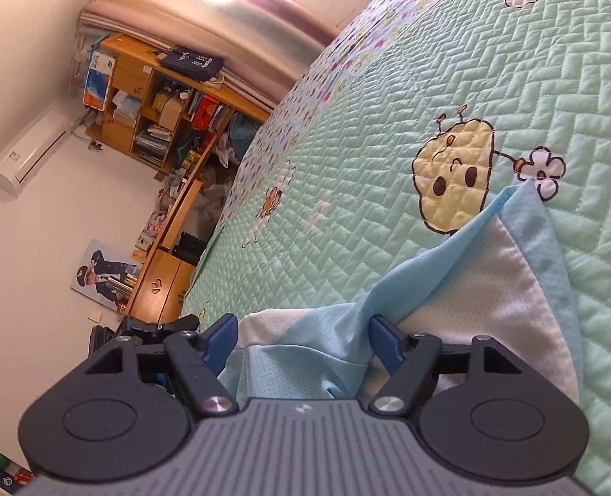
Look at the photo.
Measure pixel [504, 323] to pixel [121, 245], straight line. Give it in millimetres. Format: JSON
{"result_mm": 2242}
Range to pixel [504, 323] in millimetres? Format: JSON
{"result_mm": 96}
Relative to the camera, is pixel [203, 122] nearer than pixel [527, 255]? Format: JSON
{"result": false}
depth of pixel [121, 245]
Give it in millimetres. Format: JSON
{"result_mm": 1831}
How far is pixel [361, 90] from me, looking through this camera in millimetres? Format: JSON
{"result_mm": 400}
